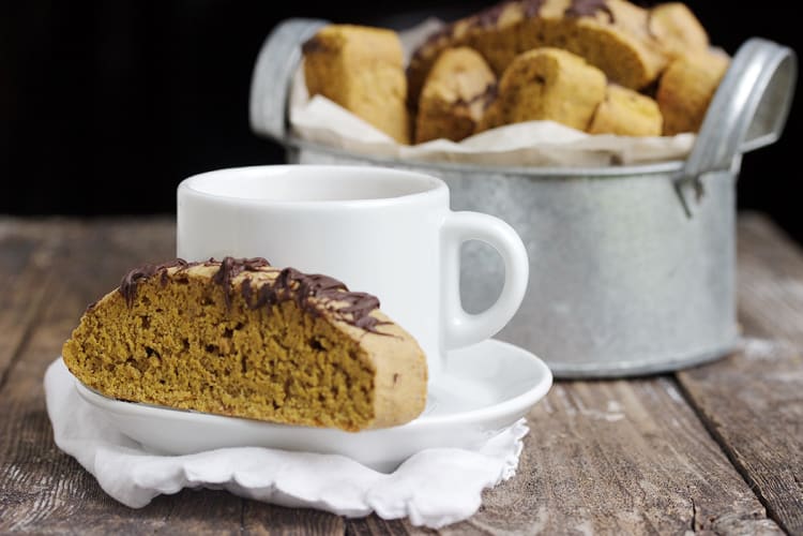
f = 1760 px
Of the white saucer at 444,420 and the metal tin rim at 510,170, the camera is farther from the metal tin rim.
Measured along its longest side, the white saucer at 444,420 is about 0.14 m.
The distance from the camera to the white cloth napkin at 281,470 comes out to 0.55 m.
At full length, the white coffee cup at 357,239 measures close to 0.12 m.
